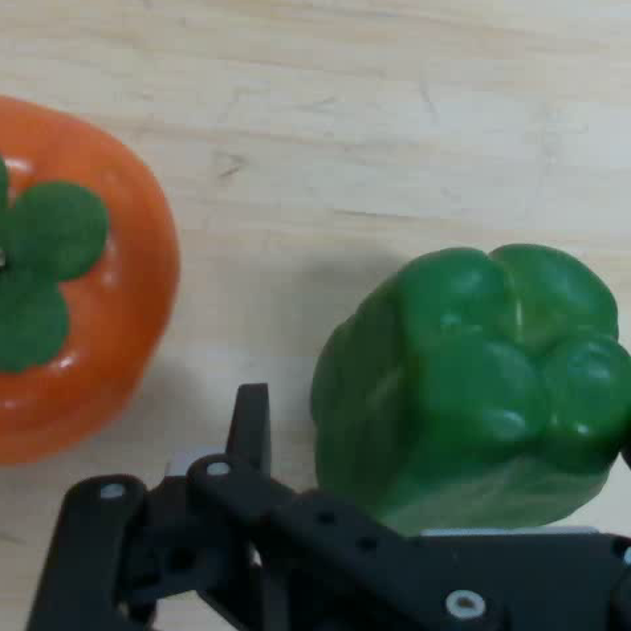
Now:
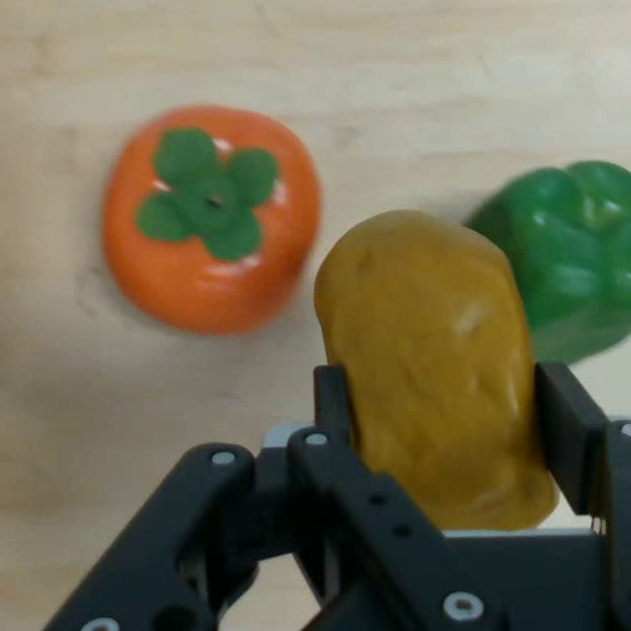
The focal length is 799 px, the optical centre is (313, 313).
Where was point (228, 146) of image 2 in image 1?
[26, 172]
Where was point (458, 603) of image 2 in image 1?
on the gripper
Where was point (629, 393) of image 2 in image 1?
hidden
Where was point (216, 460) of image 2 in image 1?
on the gripper
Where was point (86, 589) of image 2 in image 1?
on the gripper
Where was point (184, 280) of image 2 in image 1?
out of view
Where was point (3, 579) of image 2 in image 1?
out of view
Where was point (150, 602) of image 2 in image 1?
on the gripper
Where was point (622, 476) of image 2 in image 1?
on the gripper
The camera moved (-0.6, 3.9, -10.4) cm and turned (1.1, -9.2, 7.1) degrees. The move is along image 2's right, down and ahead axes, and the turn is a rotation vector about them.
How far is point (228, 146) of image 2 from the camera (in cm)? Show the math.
Same point in image 1: (26, 172)
Lens distortion: small
Without the rotation = (26, 172) rotated by (-1.1, 9.2, -7.1) degrees = (151, 221)
Shift in x = 151 - 228 = -77 px
Pixels from centre = 151 - 313 = -162 px
Depth = (focal length * move right - pixels from centre * move ahead) / shift = (799 * (-0.6) - (-162) * (-10.4)) / (-77) = (-479.4 - 1684.8) / (-77) = -2164.2 / (-77) = 28.1 cm
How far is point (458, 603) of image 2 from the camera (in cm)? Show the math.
Same point in image 1: it moves with the camera, so can't triangulate
Depth: about 9.4 cm
